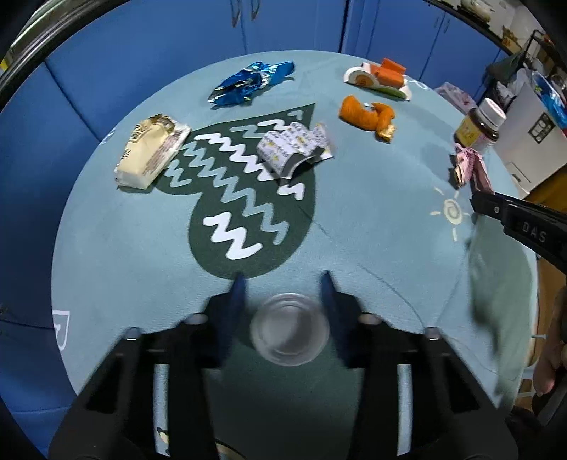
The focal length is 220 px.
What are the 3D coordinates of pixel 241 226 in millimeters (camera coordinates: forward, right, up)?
(141, -27, 1)

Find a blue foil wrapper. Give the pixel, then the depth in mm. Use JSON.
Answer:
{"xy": [248, 83], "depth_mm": 175}

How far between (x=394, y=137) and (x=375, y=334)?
175 millimetres

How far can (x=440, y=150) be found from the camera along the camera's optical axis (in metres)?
0.17

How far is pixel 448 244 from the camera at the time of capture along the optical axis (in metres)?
0.13

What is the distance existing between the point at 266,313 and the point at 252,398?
0.06 m

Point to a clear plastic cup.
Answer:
(289, 329)

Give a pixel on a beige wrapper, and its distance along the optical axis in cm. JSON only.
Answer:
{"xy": [149, 156], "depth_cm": 14.2}

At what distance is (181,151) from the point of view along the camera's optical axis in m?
0.17

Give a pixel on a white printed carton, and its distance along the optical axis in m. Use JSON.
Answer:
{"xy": [296, 147], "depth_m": 0.142}

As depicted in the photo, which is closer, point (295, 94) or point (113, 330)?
point (113, 330)

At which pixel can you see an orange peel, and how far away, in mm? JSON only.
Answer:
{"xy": [369, 117], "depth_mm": 164}

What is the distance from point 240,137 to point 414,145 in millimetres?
161

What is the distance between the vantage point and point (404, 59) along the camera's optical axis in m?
0.88

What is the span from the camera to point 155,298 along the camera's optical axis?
12.2cm

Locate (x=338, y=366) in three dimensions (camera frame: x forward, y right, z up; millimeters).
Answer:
(106, 33, -81)

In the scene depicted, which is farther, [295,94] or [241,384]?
[295,94]

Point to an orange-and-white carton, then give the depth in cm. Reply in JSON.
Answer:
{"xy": [381, 76], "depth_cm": 17.5}

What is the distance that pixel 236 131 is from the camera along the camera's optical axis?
0.17 meters

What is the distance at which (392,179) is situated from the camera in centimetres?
15.3

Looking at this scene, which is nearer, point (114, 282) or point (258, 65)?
point (114, 282)

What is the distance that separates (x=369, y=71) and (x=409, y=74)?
132.6 cm

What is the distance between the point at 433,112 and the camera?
7.64 inches
